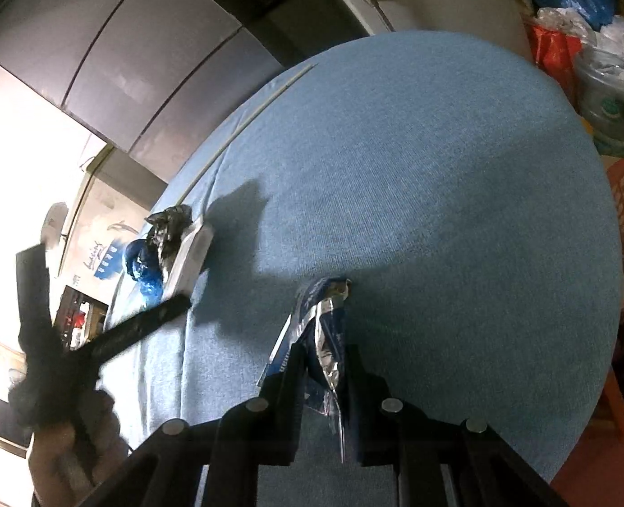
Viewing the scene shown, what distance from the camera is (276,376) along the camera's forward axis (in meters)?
0.092

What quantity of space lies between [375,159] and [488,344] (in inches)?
6.02

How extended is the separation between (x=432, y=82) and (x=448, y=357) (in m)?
0.240

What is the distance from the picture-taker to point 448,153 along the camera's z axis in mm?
158

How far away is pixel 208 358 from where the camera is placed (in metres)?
0.207

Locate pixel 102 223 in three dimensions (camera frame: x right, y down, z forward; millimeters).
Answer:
(-1011, -169, 1058)

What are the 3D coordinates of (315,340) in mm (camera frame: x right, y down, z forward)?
(1, 35, 107)

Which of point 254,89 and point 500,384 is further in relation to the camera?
point 254,89

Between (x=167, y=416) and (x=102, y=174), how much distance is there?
1.119m

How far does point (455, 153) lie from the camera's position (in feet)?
0.507

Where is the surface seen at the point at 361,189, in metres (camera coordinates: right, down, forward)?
(0.035, -0.046, 0.191)

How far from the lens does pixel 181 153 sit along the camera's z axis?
2.643 ft

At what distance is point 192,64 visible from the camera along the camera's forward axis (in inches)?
22.81

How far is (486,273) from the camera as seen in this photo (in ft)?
0.362

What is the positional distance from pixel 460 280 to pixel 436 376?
0.046 m

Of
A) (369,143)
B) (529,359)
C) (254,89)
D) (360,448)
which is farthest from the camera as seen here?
(254,89)

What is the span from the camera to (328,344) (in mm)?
104

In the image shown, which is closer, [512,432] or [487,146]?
[512,432]

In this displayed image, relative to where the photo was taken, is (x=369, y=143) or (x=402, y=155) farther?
(x=369, y=143)

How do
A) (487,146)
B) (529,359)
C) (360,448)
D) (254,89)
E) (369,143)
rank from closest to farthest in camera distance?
(360,448), (529,359), (487,146), (369,143), (254,89)

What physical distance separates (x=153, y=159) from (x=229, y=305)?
2.750 feet

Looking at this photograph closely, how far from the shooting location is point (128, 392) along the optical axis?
29.6 cm

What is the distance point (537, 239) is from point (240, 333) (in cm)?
20.0
